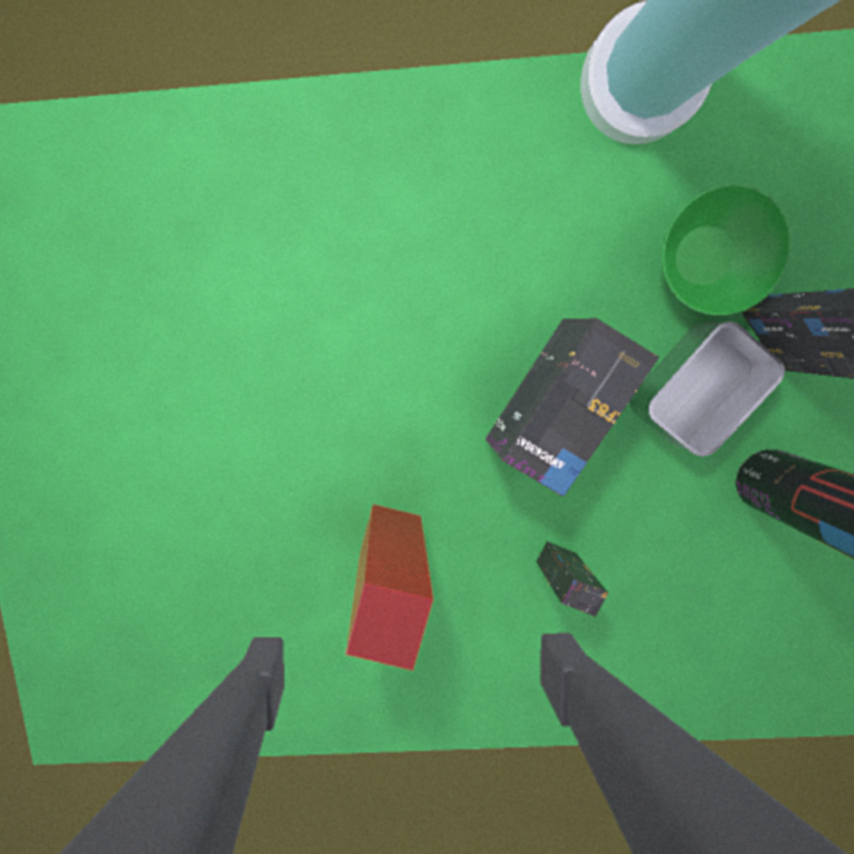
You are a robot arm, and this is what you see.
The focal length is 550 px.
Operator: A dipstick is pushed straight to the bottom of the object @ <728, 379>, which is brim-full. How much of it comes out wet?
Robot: Around 3 centimetres
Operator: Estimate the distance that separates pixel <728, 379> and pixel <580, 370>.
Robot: Around 17 centimetres
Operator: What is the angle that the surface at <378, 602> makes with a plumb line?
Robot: Around 90°
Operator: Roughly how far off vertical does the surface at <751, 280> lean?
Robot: Around 40°
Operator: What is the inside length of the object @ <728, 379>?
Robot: Around 9 centimetres
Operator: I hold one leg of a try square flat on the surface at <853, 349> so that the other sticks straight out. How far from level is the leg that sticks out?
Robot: Around 0°
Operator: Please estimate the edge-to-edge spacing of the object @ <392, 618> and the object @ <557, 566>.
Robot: Around 11 centimetres
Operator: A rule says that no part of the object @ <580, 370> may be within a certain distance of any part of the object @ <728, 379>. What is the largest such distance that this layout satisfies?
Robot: Around 3 centimetres
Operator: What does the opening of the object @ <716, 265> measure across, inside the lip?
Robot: Around 9 centimetres
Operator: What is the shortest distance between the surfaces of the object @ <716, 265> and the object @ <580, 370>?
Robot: Around 5 centimetres
